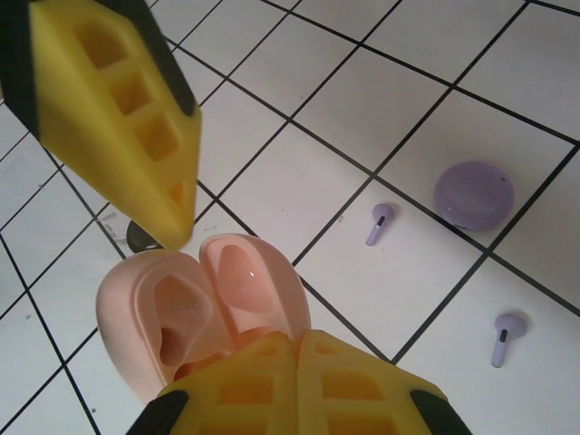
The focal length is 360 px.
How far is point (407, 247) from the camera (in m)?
0.258
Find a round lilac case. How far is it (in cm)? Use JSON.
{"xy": [474, 190], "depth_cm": 23.9}
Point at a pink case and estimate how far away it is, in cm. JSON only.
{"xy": [174, 314], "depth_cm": 9.3}
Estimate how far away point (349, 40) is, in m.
0.344
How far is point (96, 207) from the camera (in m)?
0.372
